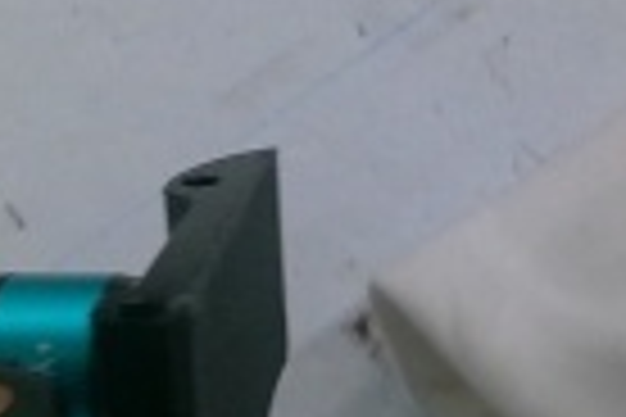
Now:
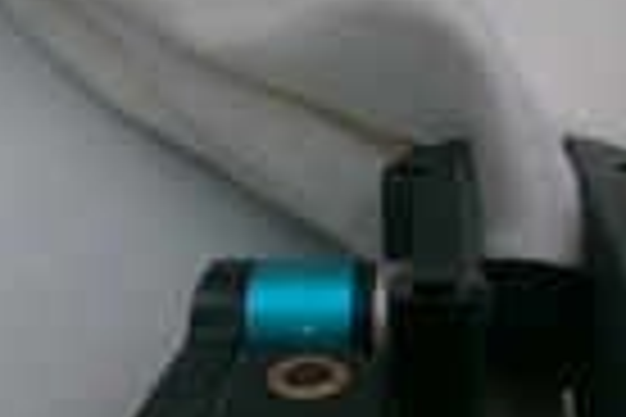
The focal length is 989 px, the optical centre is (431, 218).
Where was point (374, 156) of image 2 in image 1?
moved
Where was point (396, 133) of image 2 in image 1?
moved
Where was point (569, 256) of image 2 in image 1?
moved
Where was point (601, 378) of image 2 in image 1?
on the gripper
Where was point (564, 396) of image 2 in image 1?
on the gripper
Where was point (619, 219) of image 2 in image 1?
on the gripper
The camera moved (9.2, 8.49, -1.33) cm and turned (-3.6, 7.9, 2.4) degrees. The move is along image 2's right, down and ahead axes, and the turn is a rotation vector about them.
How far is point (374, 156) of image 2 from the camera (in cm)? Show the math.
Same point in image 1: it moved, so can't triangulate
Depth by eye ≈ 10.0 cm
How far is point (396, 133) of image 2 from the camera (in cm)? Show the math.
Same point in image 1: it moved, so can't triangulate
Depth by eye ≈ 10.0 cm
